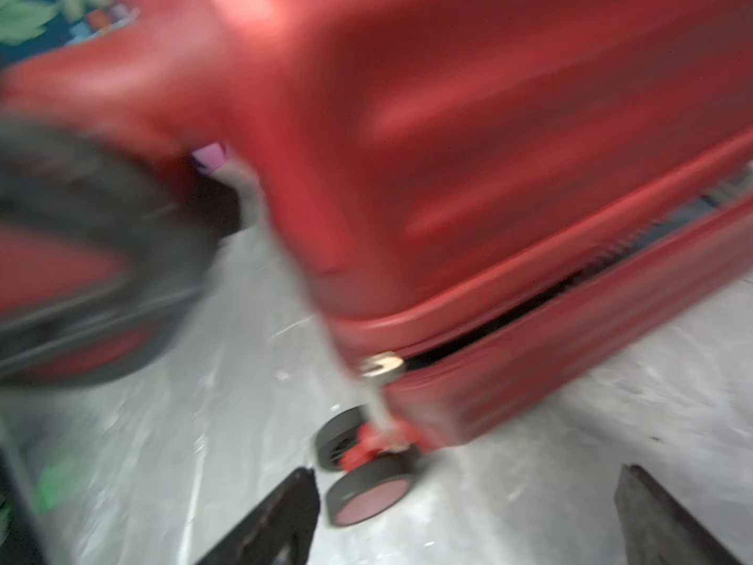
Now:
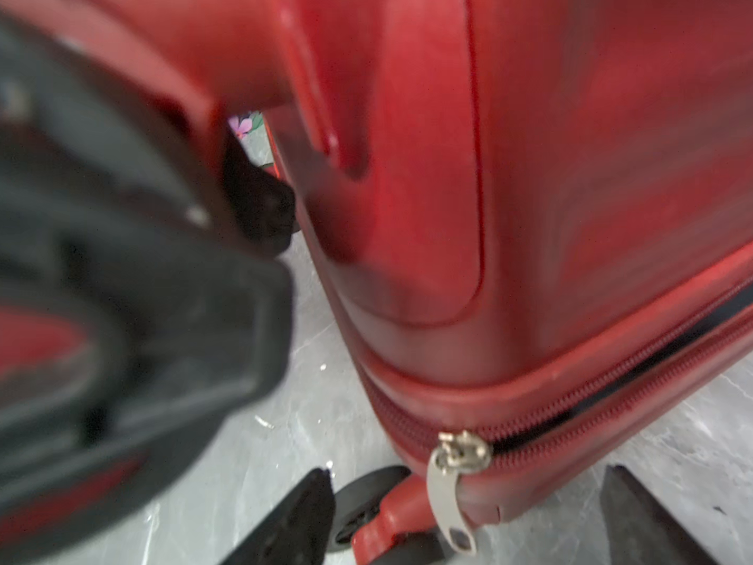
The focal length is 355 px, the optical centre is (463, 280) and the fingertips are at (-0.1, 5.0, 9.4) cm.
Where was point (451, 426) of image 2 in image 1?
[372, 349]
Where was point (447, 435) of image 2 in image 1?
[370, 356]
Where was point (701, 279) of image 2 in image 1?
[561, 236]
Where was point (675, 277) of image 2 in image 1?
[533, 235]
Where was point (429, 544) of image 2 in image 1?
[402, 459]
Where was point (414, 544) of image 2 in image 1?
[386, 459]
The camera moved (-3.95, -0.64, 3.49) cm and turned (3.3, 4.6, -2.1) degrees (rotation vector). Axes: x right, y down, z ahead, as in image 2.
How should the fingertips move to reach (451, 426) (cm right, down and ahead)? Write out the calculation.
Same point in image 1: (372, 349)
Lens distortion: small
With the camera's turn undone = (372, 349) rotated by (-3.3, -4.6, 2.1) degrees = (337, 368)
Shift in x = 337 - 451 = -114 px
Pixels from centre = 337 - 463 = -126 px
Depth = (focal length * move right - pixels from centre * move ahead) / shift = (355 * (-3.95) - (-126) * 3.49) / (-114) = (-1402.25 - (-439.74)) / (-114) = -962.51 / (-114) = 8.4 cm
Right of the camera ~ -0.3 cm
Down from the camera ~ 3.3 cm
Offset = (right, down, depth) - fingertips = (-0.3, 3.3, 8.4) - (-0.1, 5.0, 9.4) = (-0.2, -1.7, -1.0) cm
Would closing now pinch that exact spot? no
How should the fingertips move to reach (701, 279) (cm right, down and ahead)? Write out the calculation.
Same point in image 1: (561, 236)
Lens distortion: small
With the camera's turn undone = (561, 236) rotated by (-3.3, -4.6, 2.1) degrees = (532, 260)
Shift in x = 532 - 701 = -169 px
Pixels from centre = 532 - 463 = 69 px
Depth = (focal length * move right - pixels from centre * move ahead) / shift = (355 * (-3.95) - 69 * 3.49) / (-169) = (-1402.25 - 240.81) / (-169) = -1643.06 / (-169) = 9.7 cm
Right of the camera = (x - centre x) * depth / focal length = (701 - 463) * 9.7 / 355 = 6.5 cm
Down from the camera = (y - centre y) * depth / focal length = (279 - 280) * 9.7 / 355 = 0.0 cm
Offset = (right, down, depth) - fingertips = (6.5, 0.0, 9.7) - (-0.1, 5.0, 9.4) = (6.6, -5.0, 0.3) cm
Would closing now pinch that exact spot? no
